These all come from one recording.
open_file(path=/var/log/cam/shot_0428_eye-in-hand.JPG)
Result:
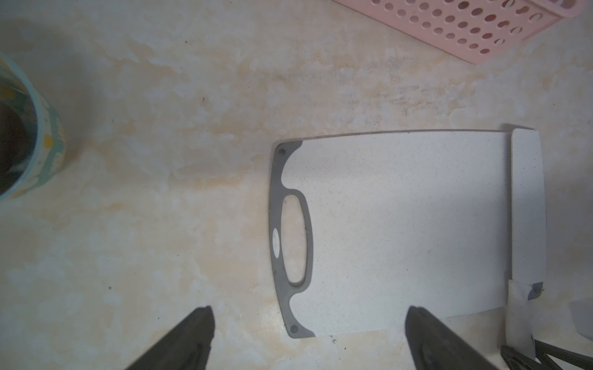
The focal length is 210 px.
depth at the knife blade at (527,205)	0.260 m
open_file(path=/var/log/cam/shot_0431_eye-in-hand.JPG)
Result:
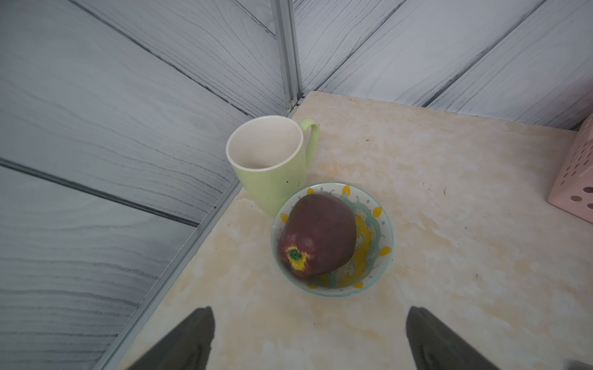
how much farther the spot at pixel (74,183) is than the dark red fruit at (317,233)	0.030 m
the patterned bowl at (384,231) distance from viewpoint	0.198 m
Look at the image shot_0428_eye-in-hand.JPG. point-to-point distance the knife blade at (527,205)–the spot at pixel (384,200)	0.195 m
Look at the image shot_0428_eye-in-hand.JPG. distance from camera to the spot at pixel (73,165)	0.191 m
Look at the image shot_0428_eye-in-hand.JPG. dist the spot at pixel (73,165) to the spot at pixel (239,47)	0.188 m
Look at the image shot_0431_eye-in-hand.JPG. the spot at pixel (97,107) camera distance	0.206 m
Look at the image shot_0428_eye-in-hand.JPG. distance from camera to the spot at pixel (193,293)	0.207 m
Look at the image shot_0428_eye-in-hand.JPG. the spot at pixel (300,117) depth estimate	0.220 m
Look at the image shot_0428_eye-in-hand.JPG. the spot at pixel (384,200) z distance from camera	0.233 m
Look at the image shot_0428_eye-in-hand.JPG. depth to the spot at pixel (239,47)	0.212 m
